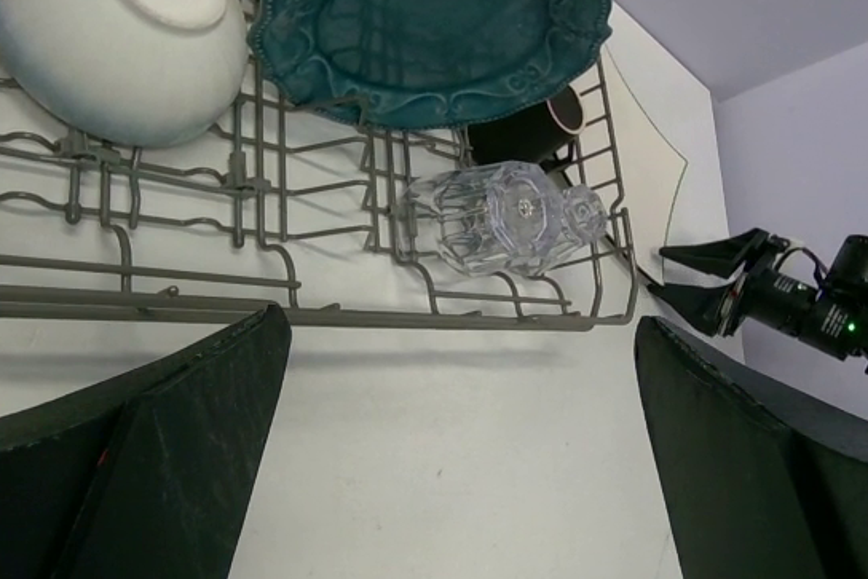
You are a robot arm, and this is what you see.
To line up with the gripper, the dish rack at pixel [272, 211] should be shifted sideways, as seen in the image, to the right.
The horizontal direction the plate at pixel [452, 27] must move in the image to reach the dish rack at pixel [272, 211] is left.
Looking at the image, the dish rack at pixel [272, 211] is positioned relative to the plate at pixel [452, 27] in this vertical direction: down.
